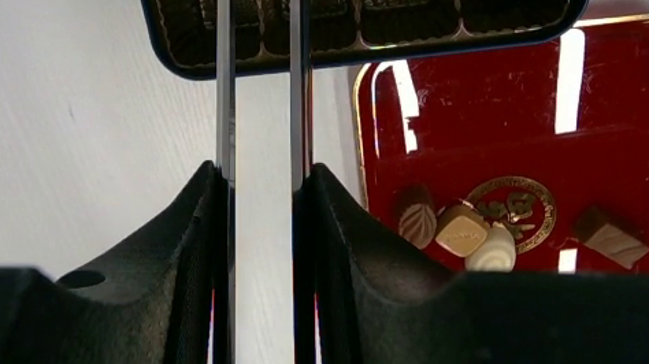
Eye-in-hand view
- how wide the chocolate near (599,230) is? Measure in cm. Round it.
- about 2cm
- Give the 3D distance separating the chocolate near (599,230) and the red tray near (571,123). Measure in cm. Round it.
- about 6cm
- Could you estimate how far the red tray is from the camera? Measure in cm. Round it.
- about 29cm
